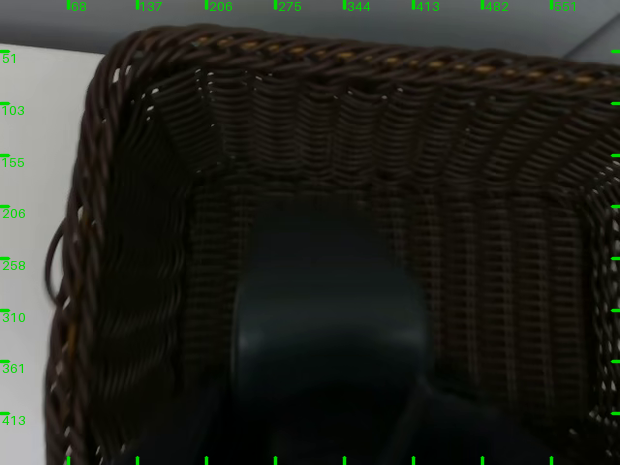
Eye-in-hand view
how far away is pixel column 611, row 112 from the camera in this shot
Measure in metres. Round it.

The estimated depth of pixel column 611, row 112 from the camera is 0.29 metres.

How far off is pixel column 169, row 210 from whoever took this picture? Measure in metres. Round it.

In camera coordinates, pixel column 169, row 210 has a depth of 0.32 metres.

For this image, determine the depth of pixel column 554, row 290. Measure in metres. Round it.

The distance from the camera to pixel column 554, row 290 is 0.34 metres.

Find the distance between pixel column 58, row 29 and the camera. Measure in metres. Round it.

The estimated depth of pixel column 58, row 29 from the camera is 0.37 metres.

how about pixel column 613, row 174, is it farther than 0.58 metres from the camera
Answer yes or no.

no

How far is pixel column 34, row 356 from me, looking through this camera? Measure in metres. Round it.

By my estimate, pixel column 34, row 356 is 0.30 metres from the camera.

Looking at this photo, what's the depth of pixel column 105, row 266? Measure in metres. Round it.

Seen from the camera, pixel column 105, row 266 lies at a depth of 0.26 metres.

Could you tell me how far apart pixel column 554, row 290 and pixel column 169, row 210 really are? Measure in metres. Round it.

distance from pixel column 554, row 290 to pixel column 169, row 210 is roughly 0.22 metres

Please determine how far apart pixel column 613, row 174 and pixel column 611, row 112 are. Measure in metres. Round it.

In the real scene, pixel column 613, row 174 and pixel column 611, row 112 are separated by 0.05 metres, point to point.

